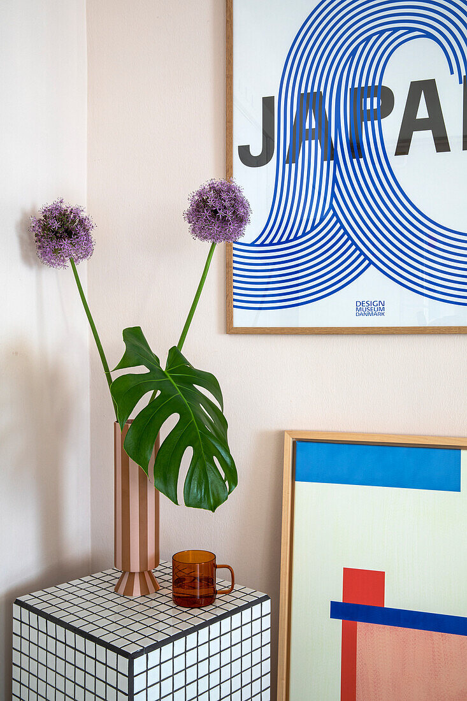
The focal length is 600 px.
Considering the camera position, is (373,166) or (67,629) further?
(373,166)

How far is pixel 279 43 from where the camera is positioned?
133 centimetres

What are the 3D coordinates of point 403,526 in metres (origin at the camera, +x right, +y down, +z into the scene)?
(0.34, 0.35, 1.19)

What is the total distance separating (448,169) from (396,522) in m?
0.72

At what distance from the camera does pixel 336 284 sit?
1.29 metres

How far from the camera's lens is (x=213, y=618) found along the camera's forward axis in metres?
1.08

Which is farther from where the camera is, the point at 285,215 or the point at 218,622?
the point at 285,215

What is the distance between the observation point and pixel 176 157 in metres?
1.44

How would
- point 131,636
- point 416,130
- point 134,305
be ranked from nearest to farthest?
point 131,636 → point 416,130 → point 134,305

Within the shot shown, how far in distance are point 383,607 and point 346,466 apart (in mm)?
284

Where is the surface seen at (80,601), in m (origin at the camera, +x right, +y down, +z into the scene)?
(-0.30, 0.49, 1.17)

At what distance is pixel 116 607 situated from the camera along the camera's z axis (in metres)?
1.14

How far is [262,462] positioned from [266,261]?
457 millimetres

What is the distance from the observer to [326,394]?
4.30 ft

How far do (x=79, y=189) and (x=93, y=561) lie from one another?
0.95 metres

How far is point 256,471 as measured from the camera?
1.37 metres

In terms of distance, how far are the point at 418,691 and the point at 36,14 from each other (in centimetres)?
164

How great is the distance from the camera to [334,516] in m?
1.24

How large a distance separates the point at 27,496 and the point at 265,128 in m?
0.98

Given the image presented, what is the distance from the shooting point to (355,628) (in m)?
1.20

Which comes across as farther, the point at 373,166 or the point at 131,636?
the point at 373,166

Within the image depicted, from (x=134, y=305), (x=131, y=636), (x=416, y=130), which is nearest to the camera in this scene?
(x=131, y=636)

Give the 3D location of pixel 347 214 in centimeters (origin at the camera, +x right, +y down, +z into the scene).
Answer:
(24, -29, 127)
